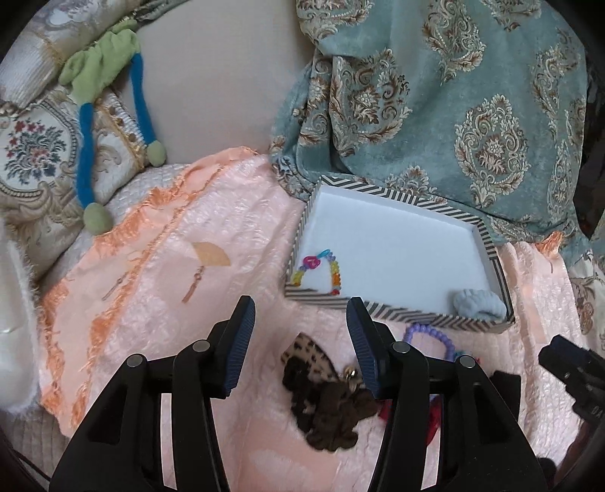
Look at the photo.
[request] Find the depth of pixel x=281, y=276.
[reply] about 27.5 cm
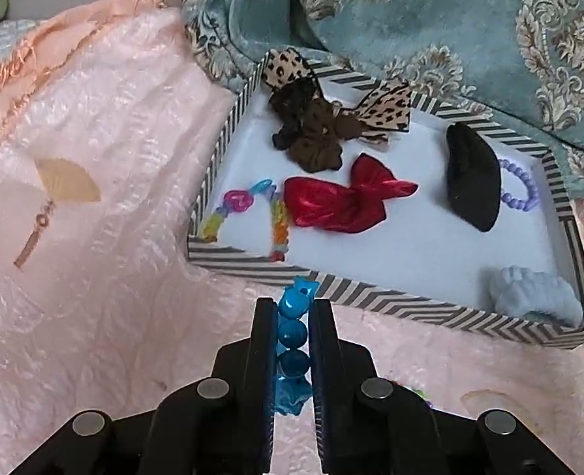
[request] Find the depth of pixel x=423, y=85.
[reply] about 40.1 cm
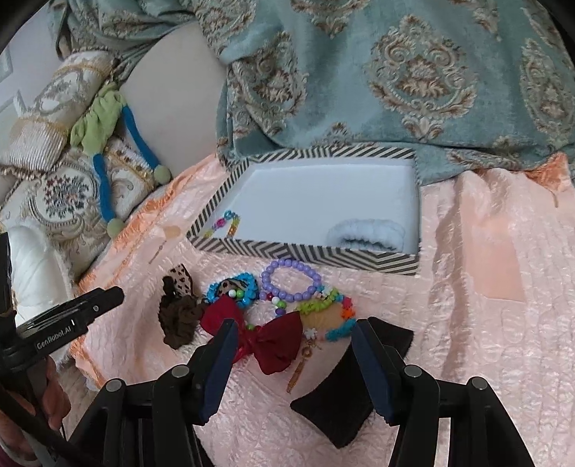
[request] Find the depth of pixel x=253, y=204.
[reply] about 41.3 cm
